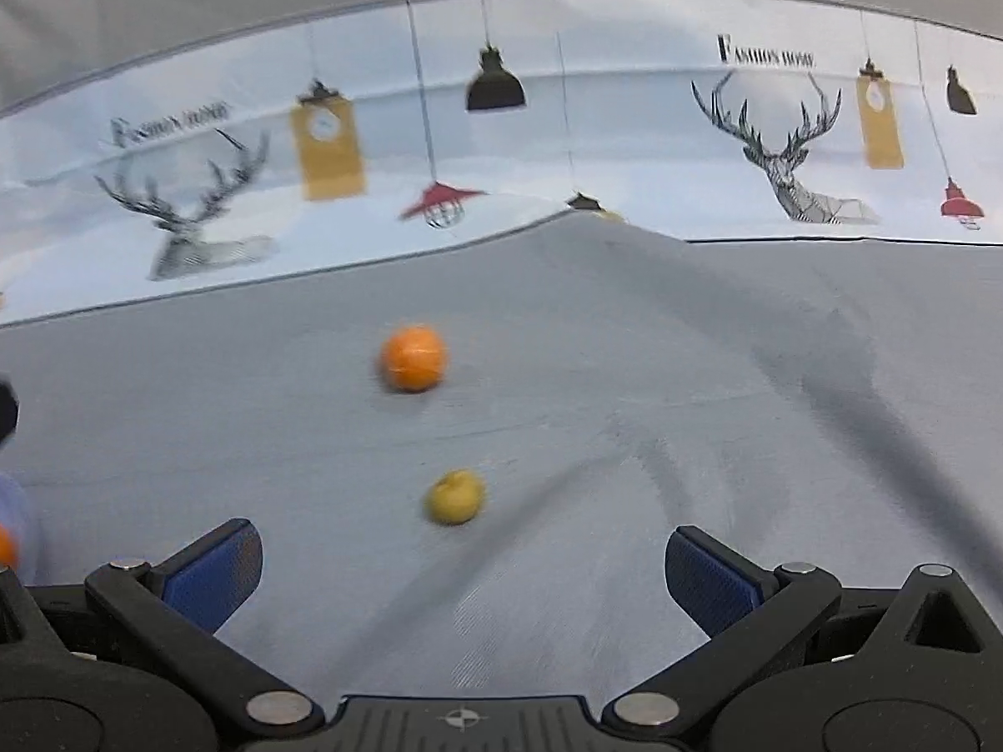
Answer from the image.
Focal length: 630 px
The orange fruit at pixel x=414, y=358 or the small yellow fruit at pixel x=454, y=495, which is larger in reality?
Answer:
the orange fruit
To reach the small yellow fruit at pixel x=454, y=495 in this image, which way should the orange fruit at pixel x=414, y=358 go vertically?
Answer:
down
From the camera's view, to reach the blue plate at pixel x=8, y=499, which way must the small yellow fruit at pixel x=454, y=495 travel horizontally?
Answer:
left
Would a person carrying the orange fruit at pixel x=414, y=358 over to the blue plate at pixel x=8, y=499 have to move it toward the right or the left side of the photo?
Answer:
left
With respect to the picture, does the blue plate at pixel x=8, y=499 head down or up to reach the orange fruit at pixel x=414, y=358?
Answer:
up
